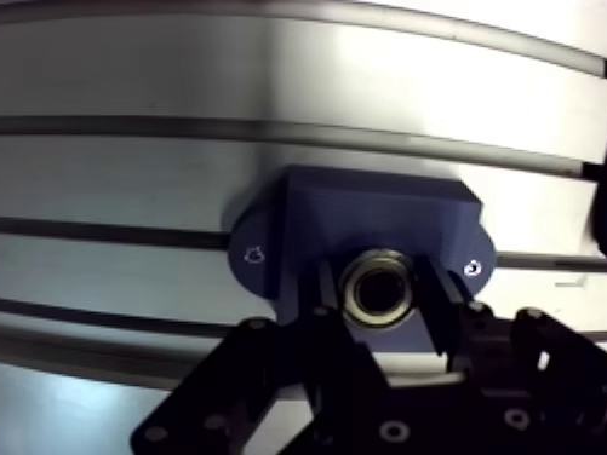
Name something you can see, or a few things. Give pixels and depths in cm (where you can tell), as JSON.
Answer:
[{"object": "small screw", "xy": [471, 269]}, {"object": "bearing", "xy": [379, 287], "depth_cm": 17.8}, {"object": "housing", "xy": [373, 216], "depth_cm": 17.2}]

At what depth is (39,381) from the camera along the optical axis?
0.723ft

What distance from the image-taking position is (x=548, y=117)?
0.584ft

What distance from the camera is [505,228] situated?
0.661 ft

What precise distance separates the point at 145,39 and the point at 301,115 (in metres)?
0.068

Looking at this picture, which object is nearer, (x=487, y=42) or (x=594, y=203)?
(x=487, y=42)

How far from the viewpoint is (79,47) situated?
0.160 meters

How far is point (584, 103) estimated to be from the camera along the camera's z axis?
6.89 inches

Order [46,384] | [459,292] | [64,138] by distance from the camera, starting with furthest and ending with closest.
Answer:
[46,384] → [64,138] → [459,292]

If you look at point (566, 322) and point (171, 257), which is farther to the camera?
point (566, 322)

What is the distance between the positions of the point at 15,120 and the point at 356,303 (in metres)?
0.169

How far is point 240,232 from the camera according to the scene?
18.8cm

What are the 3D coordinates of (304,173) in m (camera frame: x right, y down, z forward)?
(0.000, -0.021, 0.178)

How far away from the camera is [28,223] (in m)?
0.199

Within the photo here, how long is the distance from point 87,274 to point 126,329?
3.7 cm

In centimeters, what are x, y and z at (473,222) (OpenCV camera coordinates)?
(6.7, -0.2, 17.5)

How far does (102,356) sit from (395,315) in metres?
0.157

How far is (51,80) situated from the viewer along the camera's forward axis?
16.4 cm
